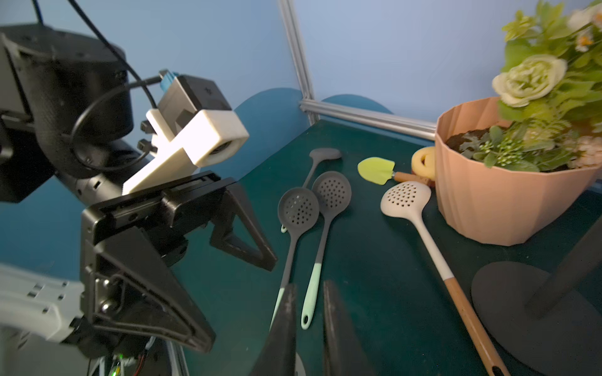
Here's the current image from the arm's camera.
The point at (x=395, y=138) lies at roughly 67.7 cm from the camera.
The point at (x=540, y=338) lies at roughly 28.0 cm from the camera.
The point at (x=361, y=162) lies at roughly 62.7 cm from the camera.
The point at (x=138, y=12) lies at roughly 49.8 cm from the camera.
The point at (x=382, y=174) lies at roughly 57.1 cm from the camera.
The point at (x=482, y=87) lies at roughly 44.4 cm from the camera.
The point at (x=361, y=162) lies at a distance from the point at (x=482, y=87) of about 30.4 cm.
